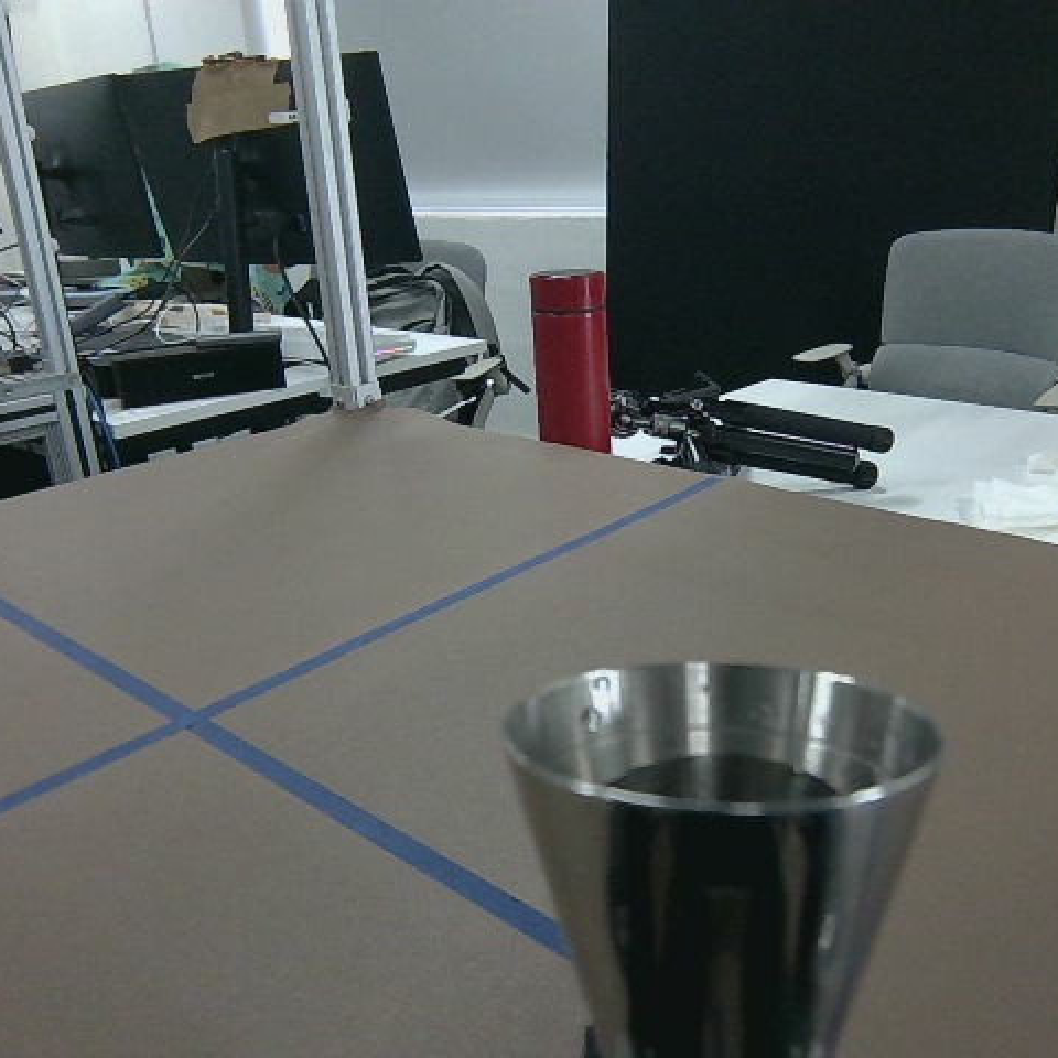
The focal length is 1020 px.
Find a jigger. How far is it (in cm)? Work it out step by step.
Location: (724, 814)
Endpoints: (543, 859), (902, 859)
Size in pixels = 902 - 543 = 359 px
Actual size ~ 6.2 cm
Depth = focal length * actual size / size in pixels = 1020 * 6.2 / 359 = 17.6 cm
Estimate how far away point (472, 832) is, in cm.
35.9
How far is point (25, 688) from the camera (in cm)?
46.5
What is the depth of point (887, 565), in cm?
56.4
